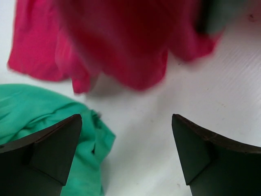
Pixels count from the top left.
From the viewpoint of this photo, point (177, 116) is 13.3 cm away.
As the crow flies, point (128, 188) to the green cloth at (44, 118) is 20.0 cm.
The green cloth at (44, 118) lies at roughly 30.3 cm from the camera.
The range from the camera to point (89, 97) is 26.5 cm.
